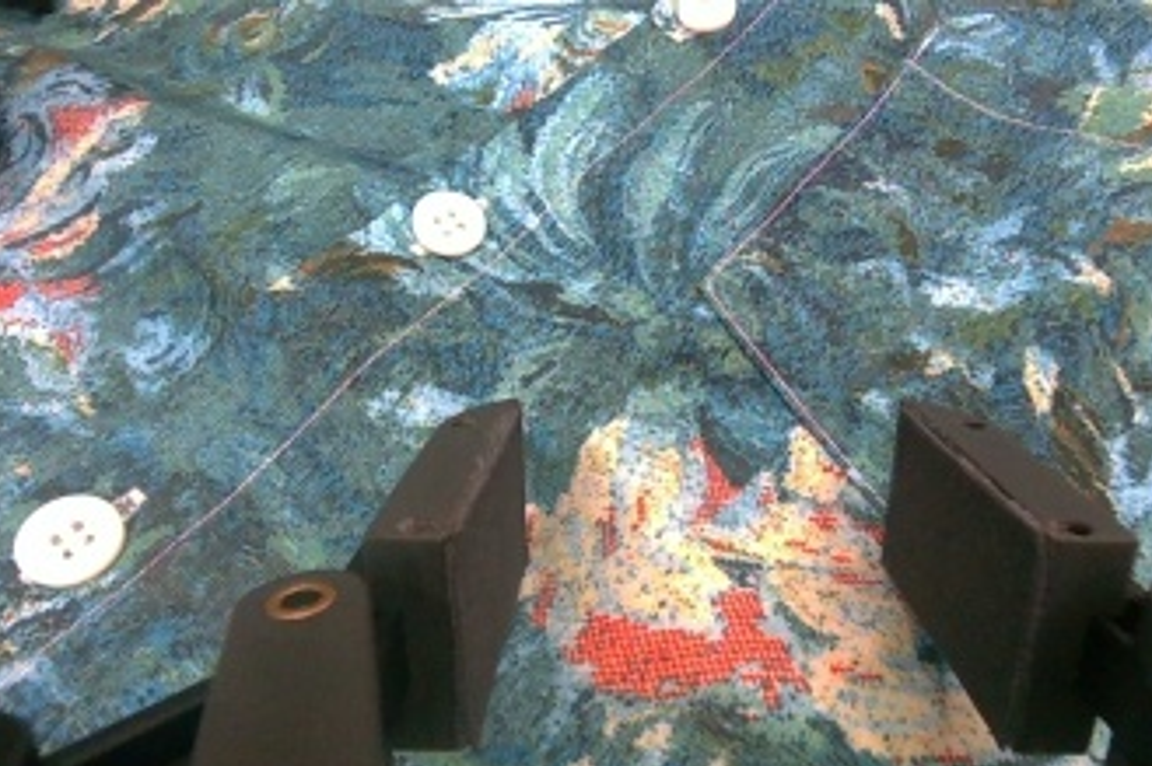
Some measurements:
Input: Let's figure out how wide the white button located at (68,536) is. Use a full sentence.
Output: The estimated width of the white button located at (68,536) is 15 mm.
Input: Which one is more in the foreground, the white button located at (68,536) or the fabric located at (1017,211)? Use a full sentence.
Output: Between the fabric located at (1017,211) and the white button located at (68,536), the nearer to the camera turns out to be the white button.
